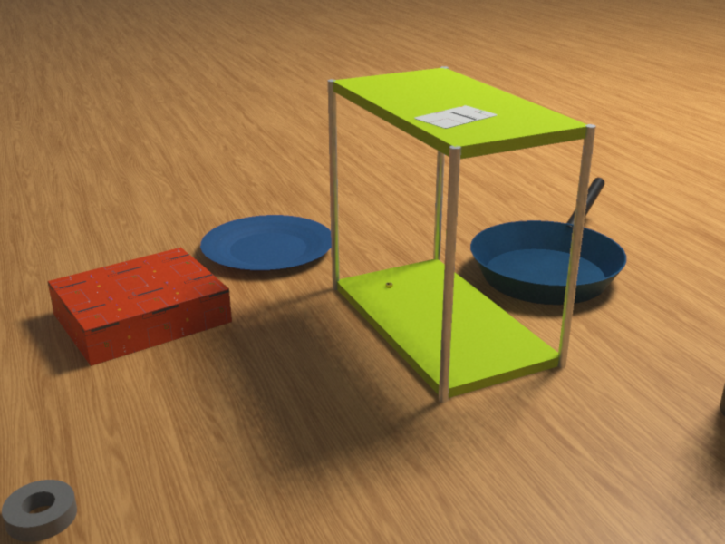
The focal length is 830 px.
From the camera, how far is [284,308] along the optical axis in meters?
1.230

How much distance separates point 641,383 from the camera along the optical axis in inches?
41.45

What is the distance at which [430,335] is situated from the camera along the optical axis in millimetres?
1132

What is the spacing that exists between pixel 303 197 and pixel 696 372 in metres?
0.829

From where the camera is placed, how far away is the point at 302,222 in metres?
1.480

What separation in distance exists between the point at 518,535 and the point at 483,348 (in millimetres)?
324

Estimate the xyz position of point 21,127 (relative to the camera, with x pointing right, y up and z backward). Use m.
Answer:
(-0.845, 0.358, -2.064)

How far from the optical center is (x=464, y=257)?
1.383 metres

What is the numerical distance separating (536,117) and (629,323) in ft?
1.227

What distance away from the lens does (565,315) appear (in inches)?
41.38

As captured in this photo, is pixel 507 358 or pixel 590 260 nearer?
pixel 507 358

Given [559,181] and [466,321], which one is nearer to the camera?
[466,321]

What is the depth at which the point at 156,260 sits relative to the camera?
1250 mm

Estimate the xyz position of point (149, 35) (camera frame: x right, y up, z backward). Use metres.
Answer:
(-0.800, 0.885, -3.123)

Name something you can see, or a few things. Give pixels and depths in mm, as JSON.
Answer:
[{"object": "box", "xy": [139, 304], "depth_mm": 1128}]

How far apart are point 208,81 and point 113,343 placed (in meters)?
1.544

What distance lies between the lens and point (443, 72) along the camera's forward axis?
118.6 cm

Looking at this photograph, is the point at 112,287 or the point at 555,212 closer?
the point at 112,287
